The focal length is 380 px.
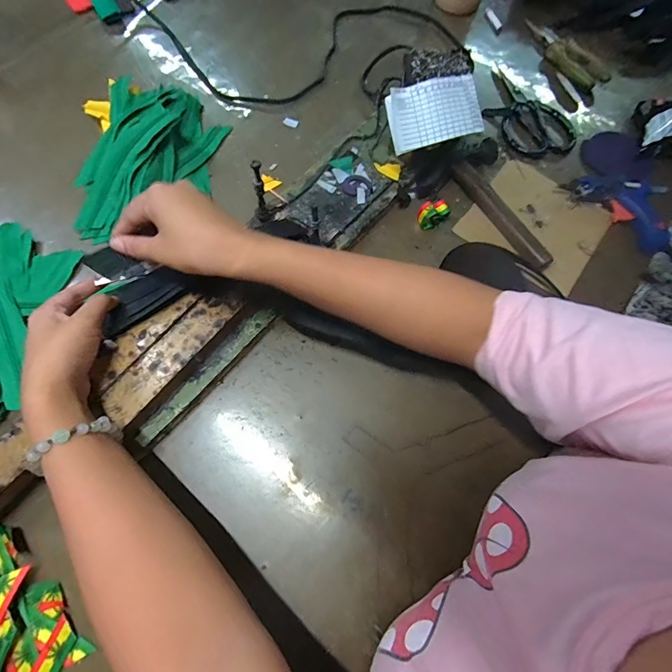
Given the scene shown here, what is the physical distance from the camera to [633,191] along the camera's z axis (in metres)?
0.47

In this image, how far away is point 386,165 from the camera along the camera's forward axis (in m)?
0.48

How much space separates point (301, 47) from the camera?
0.61 metres

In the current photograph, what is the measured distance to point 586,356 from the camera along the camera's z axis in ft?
0.76

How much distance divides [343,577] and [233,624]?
13.7 centimetres

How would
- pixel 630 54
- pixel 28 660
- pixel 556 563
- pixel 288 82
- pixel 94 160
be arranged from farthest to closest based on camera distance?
pixel 630 54 > pixel 288 82 > pixel 94 160 > pixel 28 660 > pixel 556 563

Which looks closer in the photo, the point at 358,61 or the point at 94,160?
the point at 94,160

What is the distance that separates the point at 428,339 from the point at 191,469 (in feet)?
0.82

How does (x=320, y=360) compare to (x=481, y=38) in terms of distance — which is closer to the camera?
(x=320, y=360)

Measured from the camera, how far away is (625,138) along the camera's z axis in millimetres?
531

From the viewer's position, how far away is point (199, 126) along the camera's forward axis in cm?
51.3

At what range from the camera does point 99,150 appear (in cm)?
43.5

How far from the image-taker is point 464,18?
653 mm

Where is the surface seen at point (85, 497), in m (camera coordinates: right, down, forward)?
(-0.164, 0.106, 0.246)

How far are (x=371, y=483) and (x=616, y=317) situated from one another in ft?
0.80

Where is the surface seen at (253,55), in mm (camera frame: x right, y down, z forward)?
(-132, -450, 603)

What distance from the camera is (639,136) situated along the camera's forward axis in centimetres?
52.3

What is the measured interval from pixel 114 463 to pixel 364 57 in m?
0.64

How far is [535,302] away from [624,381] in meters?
0.08

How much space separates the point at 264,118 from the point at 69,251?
30.5cm

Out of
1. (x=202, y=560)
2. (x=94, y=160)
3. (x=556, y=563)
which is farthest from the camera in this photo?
(x=94, y=160)

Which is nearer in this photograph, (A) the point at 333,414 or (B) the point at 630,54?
(A) the point at 333,414

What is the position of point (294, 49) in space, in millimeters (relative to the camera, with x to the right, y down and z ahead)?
(-68, -464, 609)
